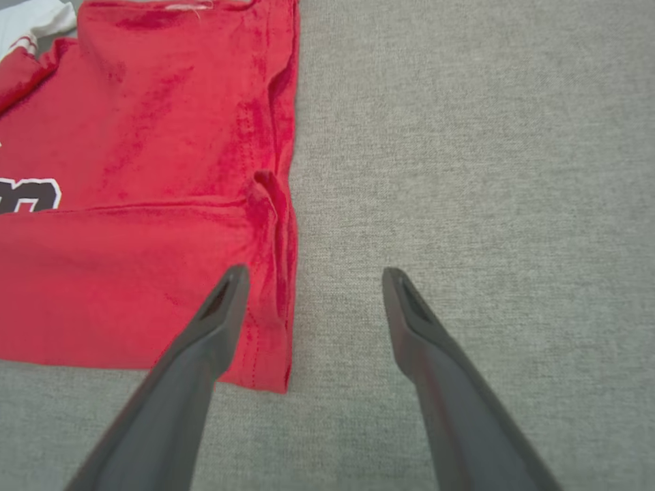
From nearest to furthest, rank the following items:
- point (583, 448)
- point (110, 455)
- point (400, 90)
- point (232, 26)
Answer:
point (110, 455), point (583, 448), point (400, 90), point (232, 26)

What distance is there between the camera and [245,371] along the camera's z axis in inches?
5.55

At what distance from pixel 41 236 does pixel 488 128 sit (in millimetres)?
240

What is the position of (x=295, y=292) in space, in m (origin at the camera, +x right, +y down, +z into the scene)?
(-0.015, 0.021, 0.150)

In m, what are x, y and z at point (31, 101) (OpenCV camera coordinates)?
(-0.218, -0.106, 0.223)

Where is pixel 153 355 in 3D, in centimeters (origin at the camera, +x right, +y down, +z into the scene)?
(-7.9, 5.0, 14.6)

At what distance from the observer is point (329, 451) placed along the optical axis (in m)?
0.134

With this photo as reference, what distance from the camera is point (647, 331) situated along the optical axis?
130mm

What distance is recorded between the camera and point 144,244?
15.8 centimetres

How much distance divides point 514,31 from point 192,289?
0.712ft

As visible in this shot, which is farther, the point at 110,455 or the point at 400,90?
the point at 400,90

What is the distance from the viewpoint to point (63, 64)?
0.233 metres

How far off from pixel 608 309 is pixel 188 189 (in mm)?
193

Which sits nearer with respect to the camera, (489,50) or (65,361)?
(65,361)

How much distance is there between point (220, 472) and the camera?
0.451 feet

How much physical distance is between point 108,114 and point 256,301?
16.4 centimetres

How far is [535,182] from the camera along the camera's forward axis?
15.3 cm

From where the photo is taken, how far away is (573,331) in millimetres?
133

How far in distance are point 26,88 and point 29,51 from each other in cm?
3.9

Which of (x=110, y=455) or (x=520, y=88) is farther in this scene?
(x=520, y=88)

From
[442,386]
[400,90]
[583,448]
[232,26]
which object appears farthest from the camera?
[232,26]

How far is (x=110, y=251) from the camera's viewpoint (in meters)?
0.160

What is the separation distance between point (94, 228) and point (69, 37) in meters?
0.194
